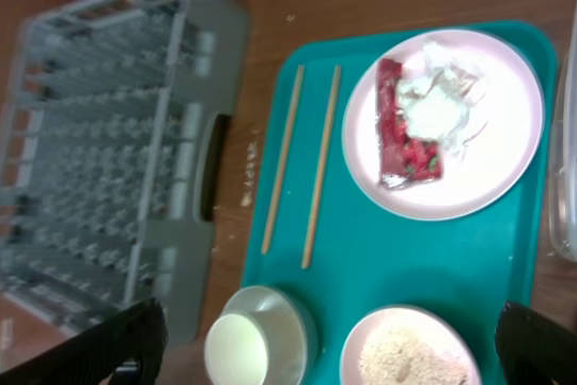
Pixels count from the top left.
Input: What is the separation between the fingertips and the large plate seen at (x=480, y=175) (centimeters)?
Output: 26.2
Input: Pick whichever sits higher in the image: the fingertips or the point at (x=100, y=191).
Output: the point at (x=100, y=191)
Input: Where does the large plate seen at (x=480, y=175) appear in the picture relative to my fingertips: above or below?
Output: above
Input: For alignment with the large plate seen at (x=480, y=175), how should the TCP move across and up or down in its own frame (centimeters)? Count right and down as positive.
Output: (13.5, 4.6)
